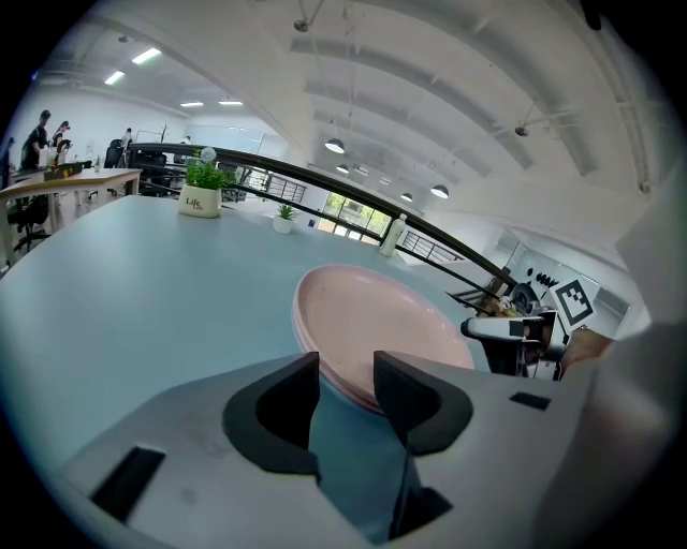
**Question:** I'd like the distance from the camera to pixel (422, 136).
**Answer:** I'd say 332.2 cm.

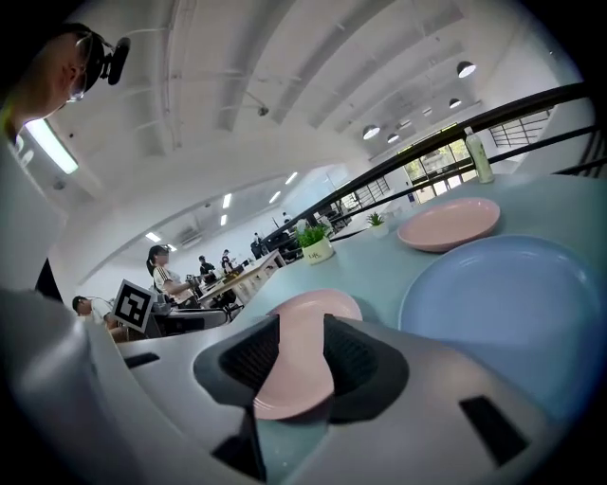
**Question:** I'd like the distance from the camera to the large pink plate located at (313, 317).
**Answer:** I'd say 26.0 cm.

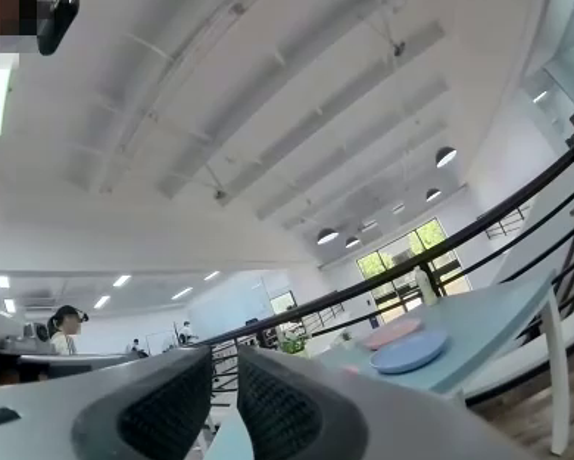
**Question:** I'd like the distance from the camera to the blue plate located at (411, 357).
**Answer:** I'd say 58.7 cm.

